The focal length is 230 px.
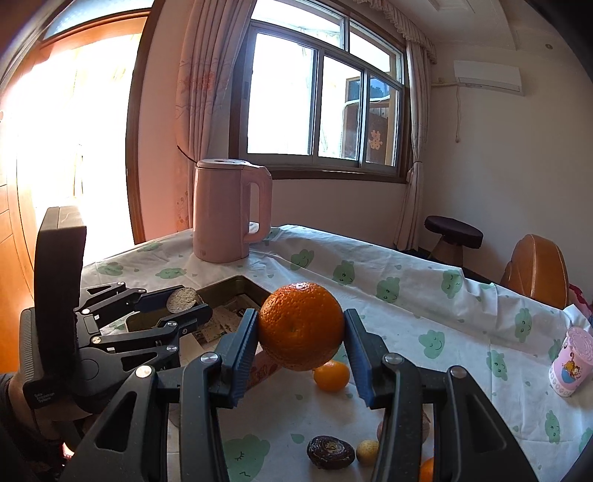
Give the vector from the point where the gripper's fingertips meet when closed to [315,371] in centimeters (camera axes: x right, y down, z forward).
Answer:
(1.7, 9.0, 9.6)

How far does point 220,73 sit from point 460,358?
1.30m

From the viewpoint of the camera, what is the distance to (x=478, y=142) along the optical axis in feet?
5.14

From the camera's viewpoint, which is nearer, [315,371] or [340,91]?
[315,371]

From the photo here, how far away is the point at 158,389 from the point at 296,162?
4.943 ft

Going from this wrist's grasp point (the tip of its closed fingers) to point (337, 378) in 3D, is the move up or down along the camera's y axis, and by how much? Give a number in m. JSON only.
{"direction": "down", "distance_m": 0.093}

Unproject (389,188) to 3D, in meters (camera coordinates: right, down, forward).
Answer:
(0.858, -0.637, 1.984)

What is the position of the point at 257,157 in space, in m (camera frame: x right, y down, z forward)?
(-0.247, -0.577, 1.241)

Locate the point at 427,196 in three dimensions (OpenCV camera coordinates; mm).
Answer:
(1435, -656, 2191)

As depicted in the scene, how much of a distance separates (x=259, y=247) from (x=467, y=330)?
0.48 metres

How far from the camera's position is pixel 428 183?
214.6cm

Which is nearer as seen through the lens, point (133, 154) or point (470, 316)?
point (470, 316)

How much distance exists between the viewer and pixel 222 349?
81 mm

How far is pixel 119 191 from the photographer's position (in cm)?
83.8

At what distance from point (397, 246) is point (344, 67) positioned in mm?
1867

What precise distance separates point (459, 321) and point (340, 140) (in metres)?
1.67

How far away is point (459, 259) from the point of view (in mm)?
1729

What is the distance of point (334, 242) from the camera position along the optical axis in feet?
1.56

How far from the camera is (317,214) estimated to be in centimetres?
159.8

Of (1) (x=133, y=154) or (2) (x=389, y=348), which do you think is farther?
(1) (x=133, y=154)

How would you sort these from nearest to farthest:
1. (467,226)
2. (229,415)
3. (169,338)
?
(169,338)
(229,415)
(467,226)

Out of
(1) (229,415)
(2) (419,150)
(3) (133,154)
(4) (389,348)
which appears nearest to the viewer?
(1) (229,415)

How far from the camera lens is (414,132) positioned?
5.907 ft

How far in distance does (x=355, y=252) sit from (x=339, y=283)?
0.07 meters

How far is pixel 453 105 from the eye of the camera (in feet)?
5.31

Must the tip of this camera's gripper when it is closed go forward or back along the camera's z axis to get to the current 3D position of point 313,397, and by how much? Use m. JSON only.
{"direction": "forward", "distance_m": 0.082}

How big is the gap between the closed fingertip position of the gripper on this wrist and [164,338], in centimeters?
9.7
